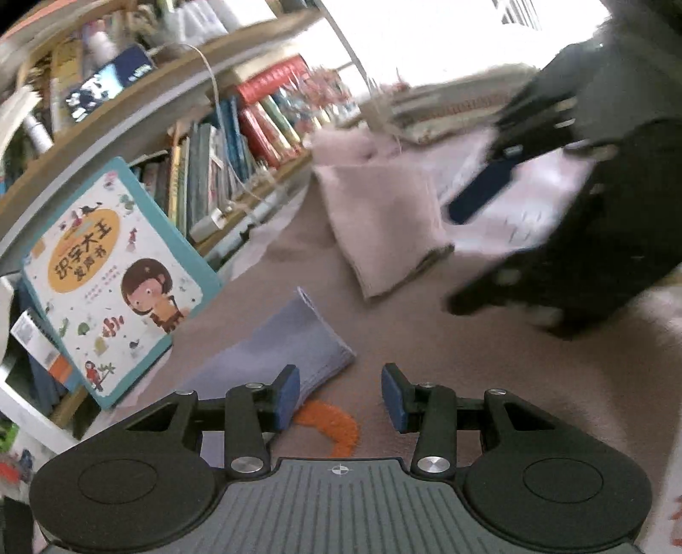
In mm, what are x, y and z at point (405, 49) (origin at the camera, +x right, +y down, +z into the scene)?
(153, -589, 586)

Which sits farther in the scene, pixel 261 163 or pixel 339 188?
pixel 261 163

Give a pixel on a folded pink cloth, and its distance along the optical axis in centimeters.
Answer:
(383, 222), 25.7 centimeters

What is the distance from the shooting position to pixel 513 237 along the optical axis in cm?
20.3

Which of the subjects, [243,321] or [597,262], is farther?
[243,321]

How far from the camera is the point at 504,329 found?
0.154m

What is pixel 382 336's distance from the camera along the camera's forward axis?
0.192 meters

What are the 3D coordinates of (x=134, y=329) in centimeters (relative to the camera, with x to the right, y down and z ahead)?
(-26.4, 4.5, 34.1)

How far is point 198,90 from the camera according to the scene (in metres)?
0.528

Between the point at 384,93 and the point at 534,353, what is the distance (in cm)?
46.9

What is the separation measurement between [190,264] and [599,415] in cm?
42.3

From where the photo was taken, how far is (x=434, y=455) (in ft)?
0.203

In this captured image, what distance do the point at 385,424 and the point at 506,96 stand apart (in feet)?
1.471

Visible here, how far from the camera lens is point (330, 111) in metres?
0.616

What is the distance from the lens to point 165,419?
0.079 meters

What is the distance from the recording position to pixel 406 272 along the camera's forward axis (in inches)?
8.64

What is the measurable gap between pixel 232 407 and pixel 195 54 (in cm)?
54.6

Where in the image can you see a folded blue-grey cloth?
[294, 341]

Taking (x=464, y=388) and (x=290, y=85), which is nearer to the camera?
(x=464, y=388)
